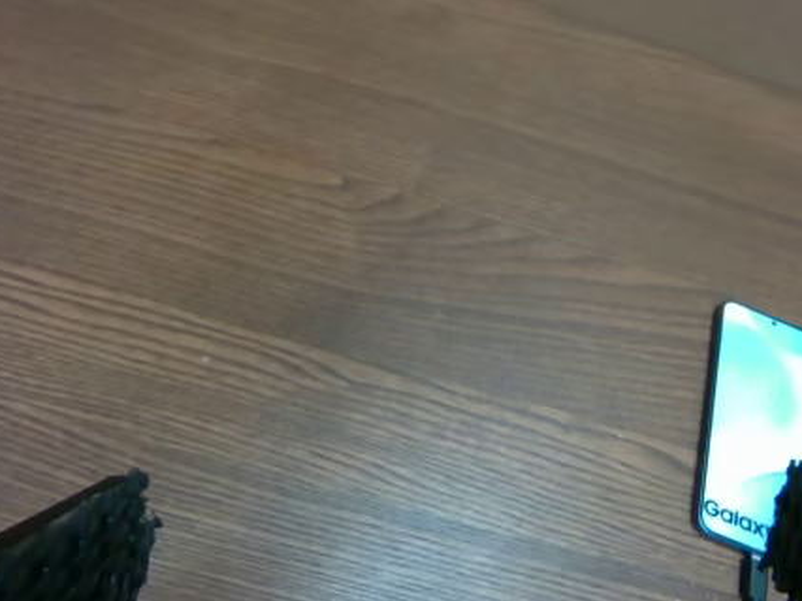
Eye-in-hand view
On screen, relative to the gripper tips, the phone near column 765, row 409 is higher.
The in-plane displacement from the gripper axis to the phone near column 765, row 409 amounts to 20 cm to the right and 15 cm down.
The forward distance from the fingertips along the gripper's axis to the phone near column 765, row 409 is 23 cm.
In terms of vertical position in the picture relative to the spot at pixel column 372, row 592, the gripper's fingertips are further up.
